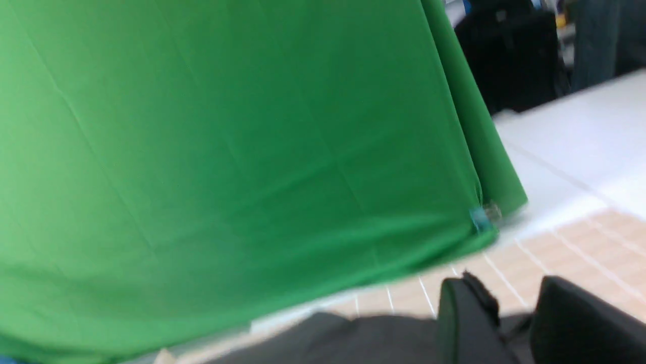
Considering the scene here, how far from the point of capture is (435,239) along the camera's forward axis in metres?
0.67

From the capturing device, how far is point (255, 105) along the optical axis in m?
0.64

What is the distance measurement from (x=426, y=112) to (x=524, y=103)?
6.727 feet

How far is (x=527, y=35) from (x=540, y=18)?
3.71 inches

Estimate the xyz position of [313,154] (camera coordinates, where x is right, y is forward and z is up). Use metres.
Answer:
(-0.027, 0.657, 0.051)

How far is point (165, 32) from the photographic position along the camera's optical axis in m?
0.58

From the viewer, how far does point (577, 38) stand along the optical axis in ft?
4.82

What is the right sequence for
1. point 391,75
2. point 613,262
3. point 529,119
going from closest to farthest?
point 613,262, point 391,75, point 529,119

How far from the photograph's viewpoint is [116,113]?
2.043ft

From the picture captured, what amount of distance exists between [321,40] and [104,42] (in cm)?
27.6

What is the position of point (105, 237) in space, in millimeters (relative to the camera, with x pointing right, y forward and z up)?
(-347, 705, -73)

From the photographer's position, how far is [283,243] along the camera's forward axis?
69.5cm

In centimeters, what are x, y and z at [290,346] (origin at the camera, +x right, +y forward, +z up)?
(-5.3, 59.3, -20.1)

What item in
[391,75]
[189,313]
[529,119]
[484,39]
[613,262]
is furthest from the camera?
[484,39]

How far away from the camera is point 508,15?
7.702 feet

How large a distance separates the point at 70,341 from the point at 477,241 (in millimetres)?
663

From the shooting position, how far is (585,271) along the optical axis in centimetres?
51.7

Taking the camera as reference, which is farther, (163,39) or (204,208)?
(204,208)

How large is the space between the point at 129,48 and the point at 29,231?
1.101 ft

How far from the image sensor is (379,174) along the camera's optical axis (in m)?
0.65

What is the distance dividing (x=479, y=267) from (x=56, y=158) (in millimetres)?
604

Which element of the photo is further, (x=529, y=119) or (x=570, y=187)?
(x=529, y=119)

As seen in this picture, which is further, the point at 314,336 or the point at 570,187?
the point at 570,187
